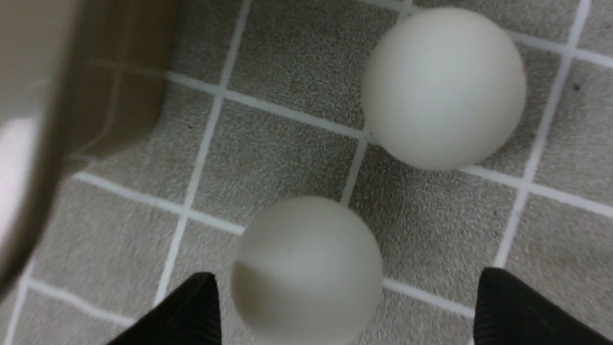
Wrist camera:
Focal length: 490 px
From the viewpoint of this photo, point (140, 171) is 17 centimeters away.
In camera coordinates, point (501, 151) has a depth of 15 centimeters.
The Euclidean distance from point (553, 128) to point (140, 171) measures 13 centimeters.
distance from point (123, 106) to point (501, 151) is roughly 11 centimeters
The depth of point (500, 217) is 15 centimeters.
